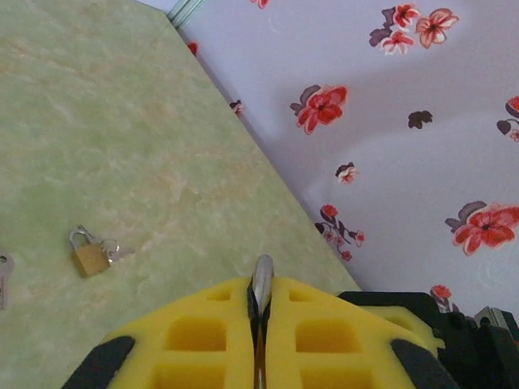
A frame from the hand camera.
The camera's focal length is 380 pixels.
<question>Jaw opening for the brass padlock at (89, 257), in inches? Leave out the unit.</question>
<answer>1.0</answer>
